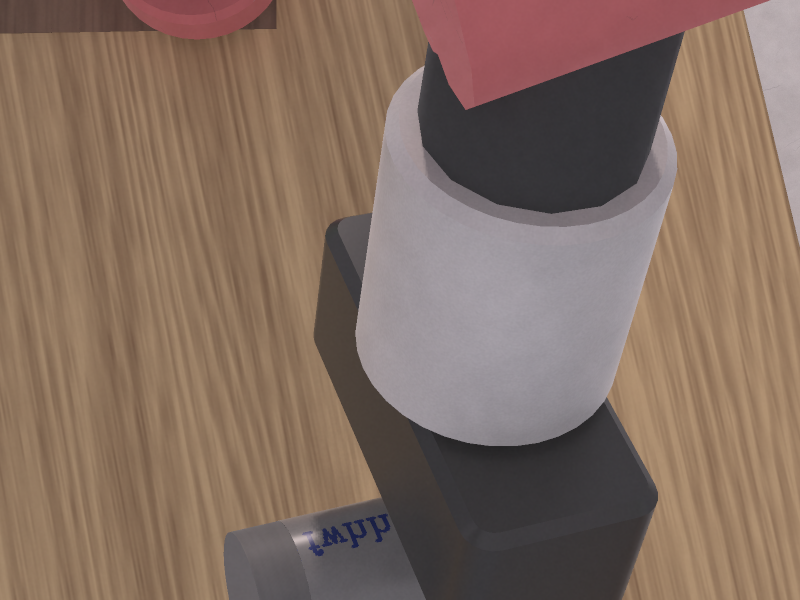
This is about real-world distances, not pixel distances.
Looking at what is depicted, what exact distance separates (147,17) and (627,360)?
0.31 metres

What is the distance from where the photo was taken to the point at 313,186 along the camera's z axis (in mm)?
972

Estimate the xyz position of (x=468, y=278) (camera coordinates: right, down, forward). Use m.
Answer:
(0.016, -0.005, 0.430)

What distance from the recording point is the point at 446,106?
0.42 metres

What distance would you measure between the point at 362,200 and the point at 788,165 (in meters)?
0.76

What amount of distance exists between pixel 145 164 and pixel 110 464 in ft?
0.52

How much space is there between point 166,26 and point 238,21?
0.04m

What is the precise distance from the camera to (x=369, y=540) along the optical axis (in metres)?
0.54

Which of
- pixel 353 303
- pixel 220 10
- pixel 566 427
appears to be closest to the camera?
pixel 566 427

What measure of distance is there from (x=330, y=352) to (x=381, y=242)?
96 millimetres

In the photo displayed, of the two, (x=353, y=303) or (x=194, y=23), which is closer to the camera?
(x=353, y=303)

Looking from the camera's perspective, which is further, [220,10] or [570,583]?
[220,10]

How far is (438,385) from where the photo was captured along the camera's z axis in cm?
46.0

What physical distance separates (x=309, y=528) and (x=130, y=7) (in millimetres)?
493

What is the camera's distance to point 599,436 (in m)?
0.48

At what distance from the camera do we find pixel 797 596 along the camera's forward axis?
0.94 meters

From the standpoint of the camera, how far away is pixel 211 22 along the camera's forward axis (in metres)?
0.95

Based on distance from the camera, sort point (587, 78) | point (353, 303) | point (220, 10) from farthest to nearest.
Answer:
point (220, 10), point (353, 303), point (587, 78)

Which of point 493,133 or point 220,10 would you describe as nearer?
point 493,133

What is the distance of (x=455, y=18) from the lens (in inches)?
14.28

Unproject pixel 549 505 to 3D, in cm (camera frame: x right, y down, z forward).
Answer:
(3.8, 5.2, 46.4)

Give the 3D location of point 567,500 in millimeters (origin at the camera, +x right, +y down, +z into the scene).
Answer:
(43, 51, 466)

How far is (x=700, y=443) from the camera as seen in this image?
0.95 meters
